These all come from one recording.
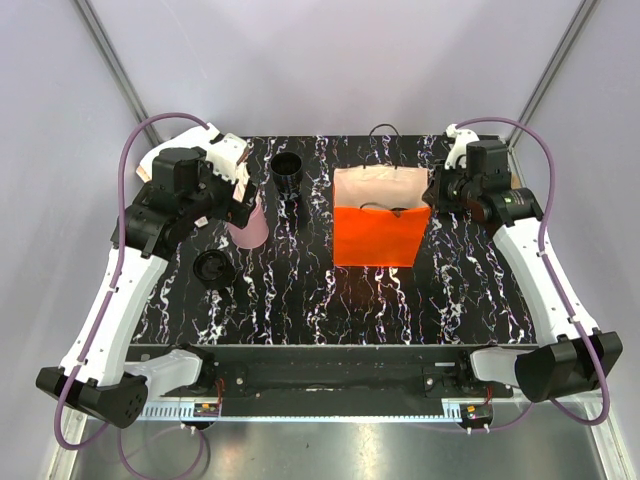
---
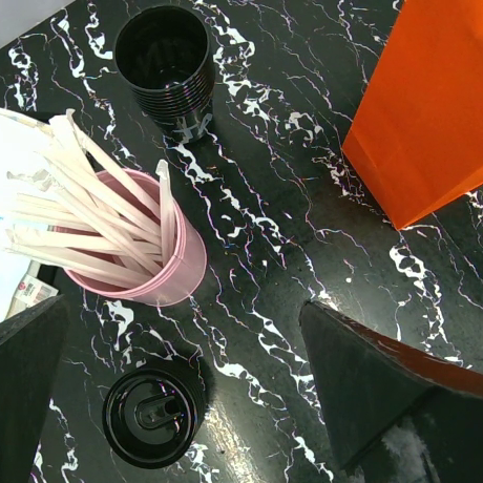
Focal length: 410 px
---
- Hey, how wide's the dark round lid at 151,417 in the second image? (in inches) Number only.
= 3.4
